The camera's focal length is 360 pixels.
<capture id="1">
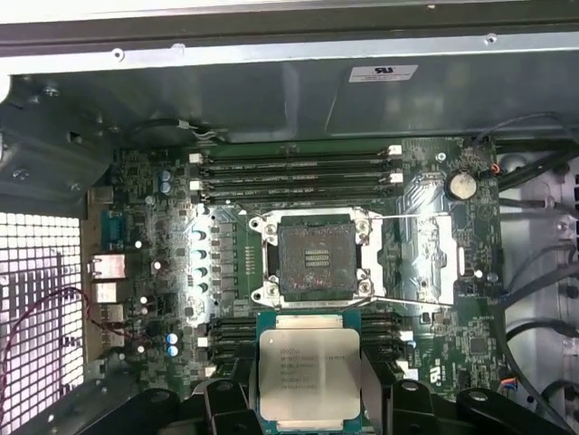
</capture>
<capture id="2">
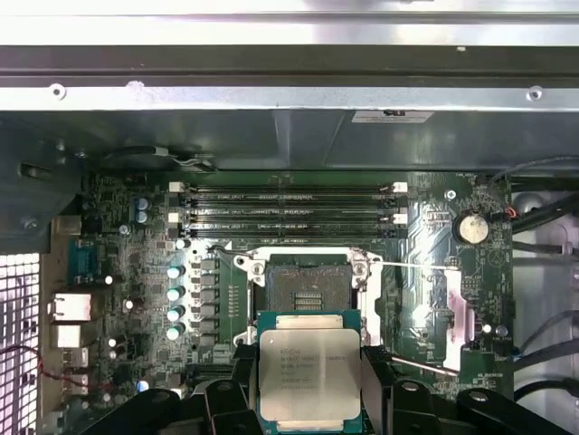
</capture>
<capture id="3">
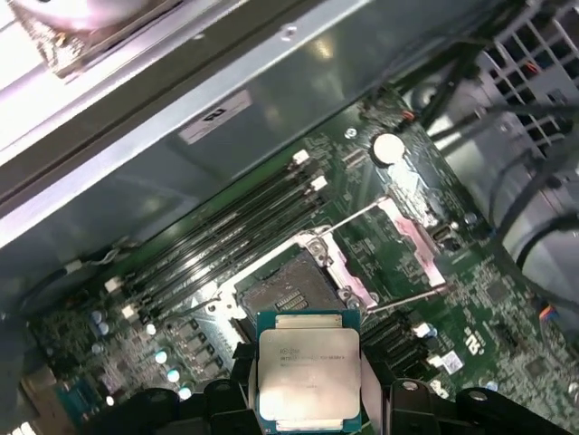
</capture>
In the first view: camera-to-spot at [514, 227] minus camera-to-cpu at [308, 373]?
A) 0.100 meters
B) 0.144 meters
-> B
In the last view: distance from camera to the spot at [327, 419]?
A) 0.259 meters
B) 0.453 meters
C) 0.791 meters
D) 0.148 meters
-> D
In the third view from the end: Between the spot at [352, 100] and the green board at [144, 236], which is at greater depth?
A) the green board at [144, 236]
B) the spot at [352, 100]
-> A
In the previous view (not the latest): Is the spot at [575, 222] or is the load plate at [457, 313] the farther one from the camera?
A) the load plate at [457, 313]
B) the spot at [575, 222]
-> B
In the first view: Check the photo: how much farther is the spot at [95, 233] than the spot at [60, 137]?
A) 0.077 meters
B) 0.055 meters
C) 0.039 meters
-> A
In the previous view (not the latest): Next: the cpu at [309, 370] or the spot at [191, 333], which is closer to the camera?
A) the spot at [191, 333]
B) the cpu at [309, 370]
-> B
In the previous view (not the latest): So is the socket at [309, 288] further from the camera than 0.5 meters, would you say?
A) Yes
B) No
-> B
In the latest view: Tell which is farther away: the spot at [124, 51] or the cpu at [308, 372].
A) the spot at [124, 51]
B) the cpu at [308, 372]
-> A
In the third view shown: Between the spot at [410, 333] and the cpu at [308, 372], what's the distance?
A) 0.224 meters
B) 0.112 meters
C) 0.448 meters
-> B
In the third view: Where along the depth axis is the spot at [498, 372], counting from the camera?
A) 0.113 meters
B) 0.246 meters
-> B
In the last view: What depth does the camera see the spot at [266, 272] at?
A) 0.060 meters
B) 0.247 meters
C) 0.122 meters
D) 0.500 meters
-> B
